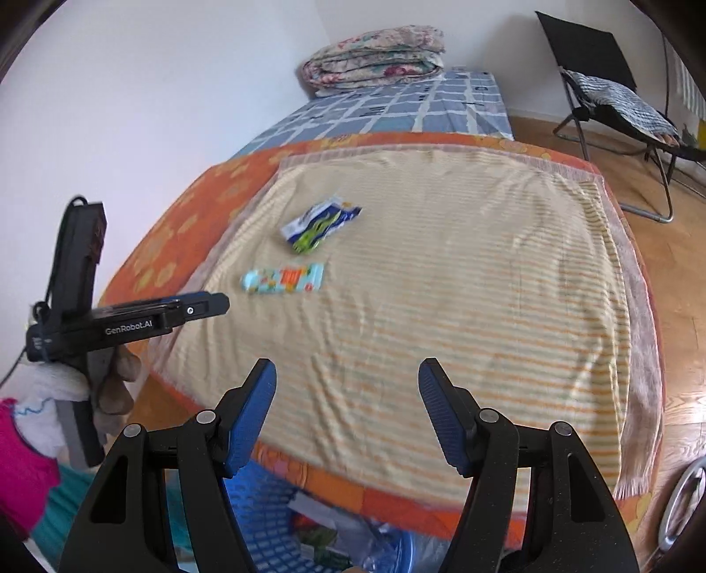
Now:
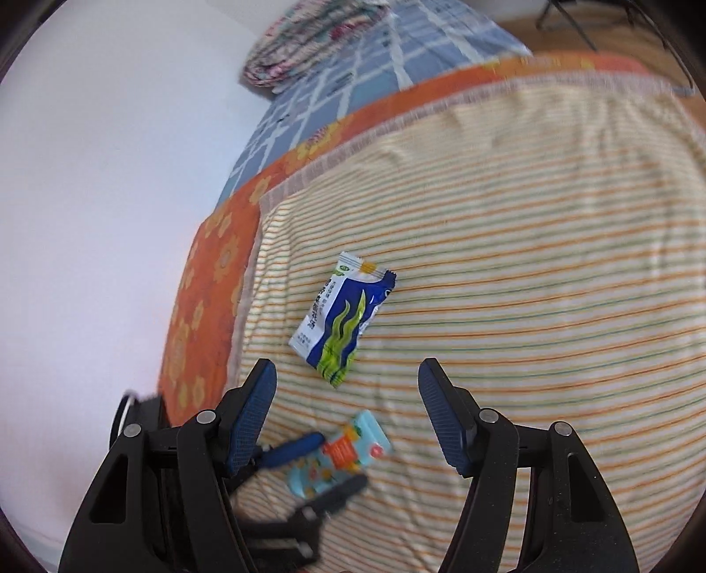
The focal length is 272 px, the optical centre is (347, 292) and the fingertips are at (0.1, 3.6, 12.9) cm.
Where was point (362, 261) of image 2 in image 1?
[344, 201]
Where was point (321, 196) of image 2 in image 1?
[330, 169]
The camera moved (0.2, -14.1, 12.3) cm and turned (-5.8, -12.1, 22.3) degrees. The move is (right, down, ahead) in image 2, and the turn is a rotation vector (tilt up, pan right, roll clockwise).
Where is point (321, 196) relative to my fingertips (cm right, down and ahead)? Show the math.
Match in image 1: (330, 169)
Lens distortion: too large to triangulate
Estimated depth: about 31.9 cm
Right of the camera: about -3.2 cm
Down from the camera: about -11.8 cm
Offset = (right, down, depth) - fingertips = (-3.2, -11.8, 31.9) - (0.1, 3.6, 12.9) = (-3.3, -15.4, 19.0) cm
If I closed now, would that point be between the fingertips? no
